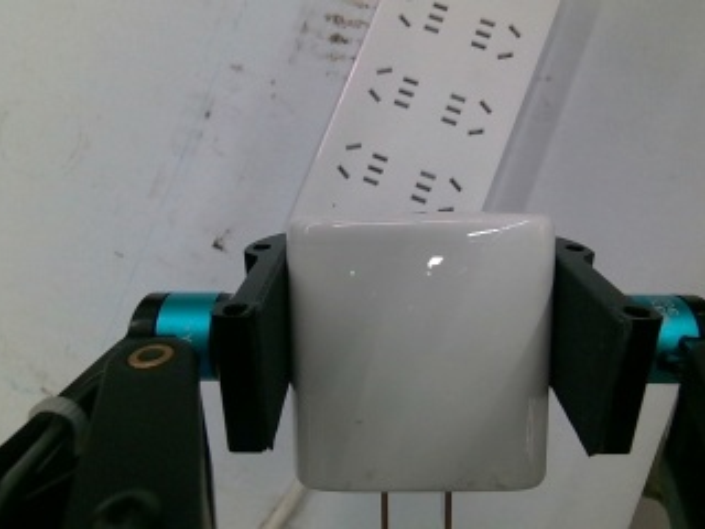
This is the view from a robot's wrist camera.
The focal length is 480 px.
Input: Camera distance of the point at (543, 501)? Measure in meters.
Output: 0.245 meters
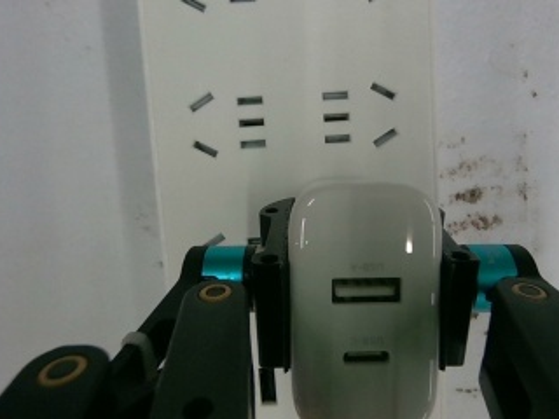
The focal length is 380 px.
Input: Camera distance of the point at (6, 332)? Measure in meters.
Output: 0.156 meters
